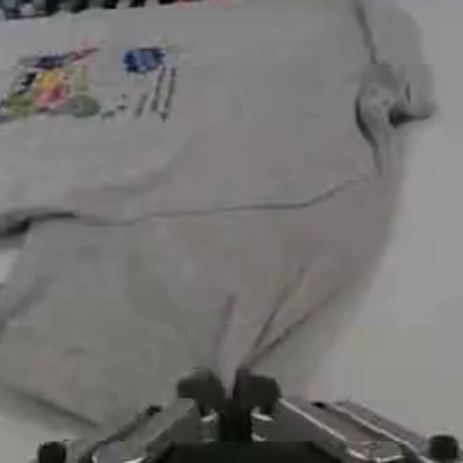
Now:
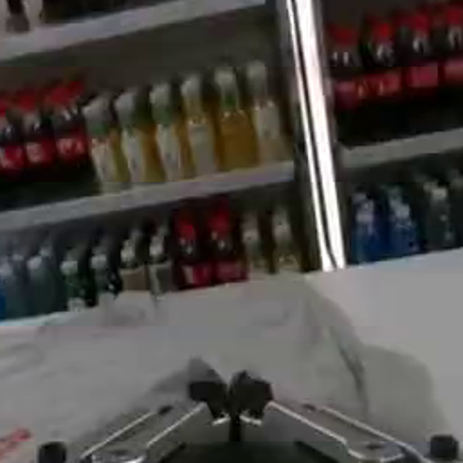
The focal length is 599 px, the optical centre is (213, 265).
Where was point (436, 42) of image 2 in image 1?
out of view
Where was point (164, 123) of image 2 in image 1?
out of view
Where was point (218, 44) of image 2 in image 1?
out of view
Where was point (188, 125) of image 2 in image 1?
out of view
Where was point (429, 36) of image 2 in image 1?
out of view
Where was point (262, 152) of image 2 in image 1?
out of view
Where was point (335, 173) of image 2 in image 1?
out of view
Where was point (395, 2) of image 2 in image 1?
out of view
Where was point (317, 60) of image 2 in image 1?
out of view
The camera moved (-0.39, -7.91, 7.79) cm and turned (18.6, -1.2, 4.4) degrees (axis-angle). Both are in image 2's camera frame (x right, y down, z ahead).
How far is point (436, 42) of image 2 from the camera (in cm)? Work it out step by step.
Same point in image 1: out of view, so can't triangulate
Estimated depth ≈ 119.4 cm
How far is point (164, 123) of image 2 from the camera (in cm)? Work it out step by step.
Same point in image 1: out of view, so can't triangulate
Estimated depth ≈ 127.3 cm
